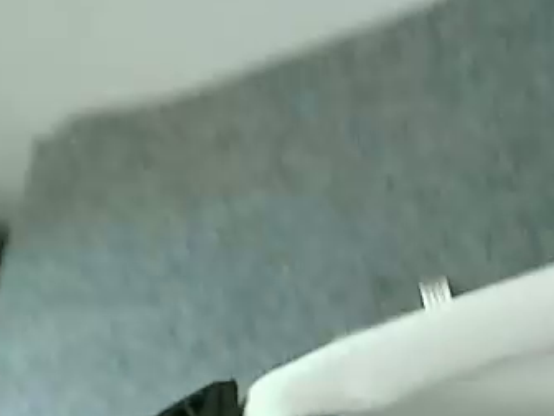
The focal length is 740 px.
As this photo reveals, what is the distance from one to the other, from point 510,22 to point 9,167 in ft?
1.421

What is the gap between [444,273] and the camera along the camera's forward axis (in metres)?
0.375

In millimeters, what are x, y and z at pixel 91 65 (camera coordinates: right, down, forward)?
(-136, -104, 562)

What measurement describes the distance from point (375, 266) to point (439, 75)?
126 millimetres

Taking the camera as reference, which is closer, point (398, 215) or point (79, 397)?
point (398, 215)

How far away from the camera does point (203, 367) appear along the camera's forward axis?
42.1 centimetres

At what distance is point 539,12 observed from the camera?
43.1 cm

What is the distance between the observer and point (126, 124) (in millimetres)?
576

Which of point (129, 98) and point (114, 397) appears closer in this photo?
point (114, 397)

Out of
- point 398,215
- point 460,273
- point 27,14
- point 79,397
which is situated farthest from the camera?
point 27,14

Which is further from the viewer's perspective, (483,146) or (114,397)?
(114,397)

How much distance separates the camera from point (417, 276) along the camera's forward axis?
38.2 cm

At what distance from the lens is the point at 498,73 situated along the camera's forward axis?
42.4cm

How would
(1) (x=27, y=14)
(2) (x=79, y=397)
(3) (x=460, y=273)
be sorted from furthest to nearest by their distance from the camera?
1. (1) (x=27, y=14)
2. (2) (x=79, y=397)
3. (3) (x=460, y=273)

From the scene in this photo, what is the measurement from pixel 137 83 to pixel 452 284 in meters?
0.307

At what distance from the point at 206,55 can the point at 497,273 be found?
0.910ft

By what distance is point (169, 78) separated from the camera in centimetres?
56.1

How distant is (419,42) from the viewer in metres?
0.467

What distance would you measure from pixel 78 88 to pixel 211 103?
4.53 inches

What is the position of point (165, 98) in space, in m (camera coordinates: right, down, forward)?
(-0.083, -0.082, 0.570)

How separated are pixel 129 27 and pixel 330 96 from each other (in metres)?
0.156

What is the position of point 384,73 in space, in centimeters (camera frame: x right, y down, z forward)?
(6.7, -8.2, 46.9)

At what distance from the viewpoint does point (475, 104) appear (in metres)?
0.421
